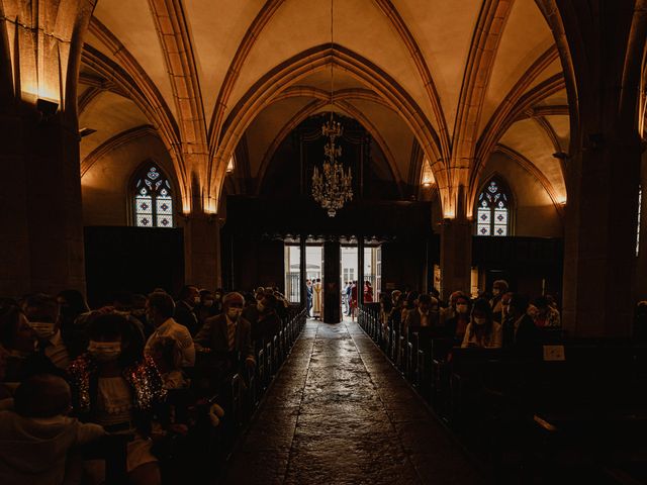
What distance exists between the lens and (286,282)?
18656mm

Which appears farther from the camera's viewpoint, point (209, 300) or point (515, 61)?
point (515, 61)

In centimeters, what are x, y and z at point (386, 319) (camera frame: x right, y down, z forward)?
(177, 216, 1032)

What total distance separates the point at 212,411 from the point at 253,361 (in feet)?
4.58

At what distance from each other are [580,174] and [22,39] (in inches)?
335

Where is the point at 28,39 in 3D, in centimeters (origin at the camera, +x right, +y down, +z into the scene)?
(-397, -273, 497)

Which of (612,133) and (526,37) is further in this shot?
(526,37)

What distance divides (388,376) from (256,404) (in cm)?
274

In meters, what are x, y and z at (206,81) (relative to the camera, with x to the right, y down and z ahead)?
(-3.65, -5.04, 11.54)

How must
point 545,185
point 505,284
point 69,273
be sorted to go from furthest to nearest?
point 545,185, point 505,284, point 69,273

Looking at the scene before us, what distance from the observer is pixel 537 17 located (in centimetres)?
994

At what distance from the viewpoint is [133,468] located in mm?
2174

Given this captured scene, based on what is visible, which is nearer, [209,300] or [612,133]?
[612,133]

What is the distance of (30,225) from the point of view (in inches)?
198

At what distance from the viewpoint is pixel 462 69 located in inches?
446

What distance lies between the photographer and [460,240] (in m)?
13.3

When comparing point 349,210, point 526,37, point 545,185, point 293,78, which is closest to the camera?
point 526,37

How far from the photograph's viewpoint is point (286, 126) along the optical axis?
18297mm

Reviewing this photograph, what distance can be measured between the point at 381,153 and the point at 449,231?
810 cm

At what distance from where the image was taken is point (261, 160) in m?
18.9

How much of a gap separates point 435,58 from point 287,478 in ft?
38.8

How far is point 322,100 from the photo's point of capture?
17.1 m

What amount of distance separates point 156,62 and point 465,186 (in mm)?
10781
